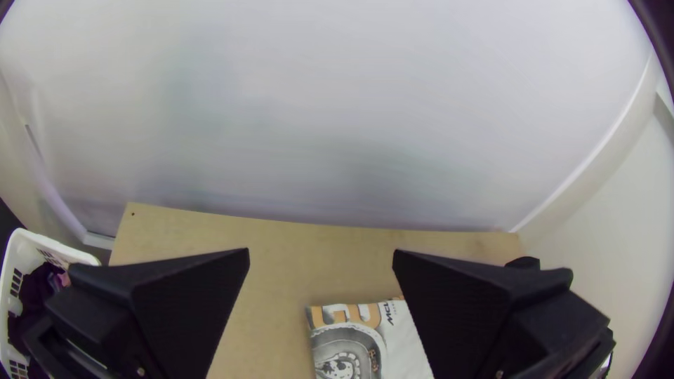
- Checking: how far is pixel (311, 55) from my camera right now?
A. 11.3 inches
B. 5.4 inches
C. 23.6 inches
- A
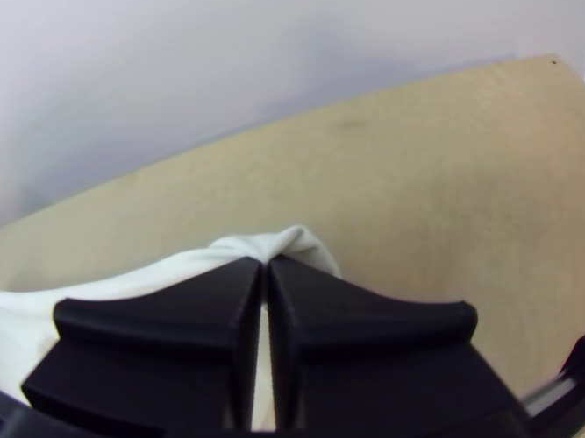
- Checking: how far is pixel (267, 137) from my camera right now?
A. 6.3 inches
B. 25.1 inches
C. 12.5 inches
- C
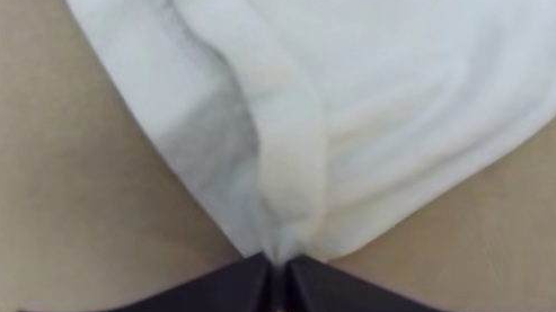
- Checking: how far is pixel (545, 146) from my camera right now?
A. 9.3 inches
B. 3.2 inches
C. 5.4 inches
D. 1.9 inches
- C
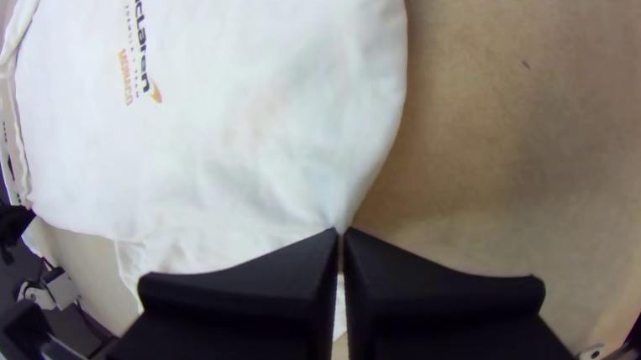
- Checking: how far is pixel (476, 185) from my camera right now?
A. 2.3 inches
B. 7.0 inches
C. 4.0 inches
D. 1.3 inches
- C
